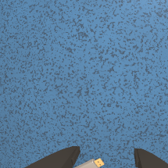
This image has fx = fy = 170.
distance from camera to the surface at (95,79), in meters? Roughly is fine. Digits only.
0.15
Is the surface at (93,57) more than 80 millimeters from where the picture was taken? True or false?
true
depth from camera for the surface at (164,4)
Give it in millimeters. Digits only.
130
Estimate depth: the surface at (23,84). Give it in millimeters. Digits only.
167
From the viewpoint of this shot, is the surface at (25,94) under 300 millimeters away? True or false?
true
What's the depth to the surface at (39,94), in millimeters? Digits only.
163
